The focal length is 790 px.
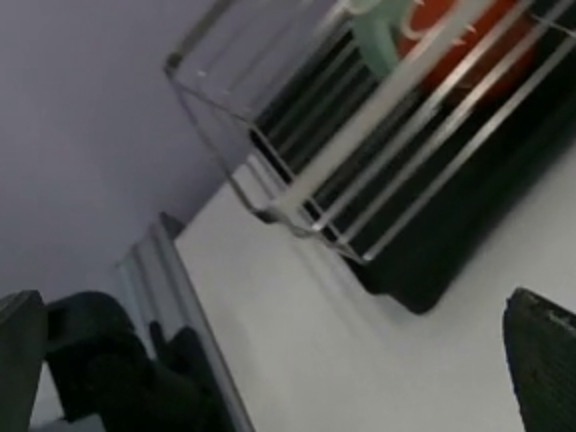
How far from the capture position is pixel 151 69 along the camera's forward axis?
30.80 inches

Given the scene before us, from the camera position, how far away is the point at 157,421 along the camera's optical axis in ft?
1.887

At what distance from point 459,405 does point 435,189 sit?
0.426 feet

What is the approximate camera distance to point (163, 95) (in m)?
0.799

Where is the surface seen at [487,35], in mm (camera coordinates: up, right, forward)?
(105, 115, 455)

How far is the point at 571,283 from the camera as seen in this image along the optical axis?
18.06 inches

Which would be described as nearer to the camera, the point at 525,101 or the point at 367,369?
the point at 525,101

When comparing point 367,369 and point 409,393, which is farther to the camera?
point 367,369

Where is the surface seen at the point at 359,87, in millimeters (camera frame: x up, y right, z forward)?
(104, 57, 630)

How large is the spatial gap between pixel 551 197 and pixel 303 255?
22.4 cm

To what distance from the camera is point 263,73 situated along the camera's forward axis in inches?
32.10

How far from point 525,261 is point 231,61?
41.5cm

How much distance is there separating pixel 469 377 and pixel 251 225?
1.032ft

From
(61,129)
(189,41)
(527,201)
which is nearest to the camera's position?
(527,201)

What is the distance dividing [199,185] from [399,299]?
40.1 centimetres

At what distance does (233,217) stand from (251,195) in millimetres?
28

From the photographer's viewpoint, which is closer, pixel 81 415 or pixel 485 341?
pixel 485 341

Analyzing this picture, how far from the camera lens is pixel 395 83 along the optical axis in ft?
1.409

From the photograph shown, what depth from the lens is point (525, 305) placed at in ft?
0.452

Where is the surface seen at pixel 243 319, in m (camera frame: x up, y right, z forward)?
(-0.087, -0.038, 0.669)

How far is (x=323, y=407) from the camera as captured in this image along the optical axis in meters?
0.549

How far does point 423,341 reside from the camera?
1.690 feet

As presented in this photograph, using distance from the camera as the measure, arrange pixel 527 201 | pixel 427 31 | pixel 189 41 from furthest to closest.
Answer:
pixel 189 41, pixel 527 201, pixel 427 31
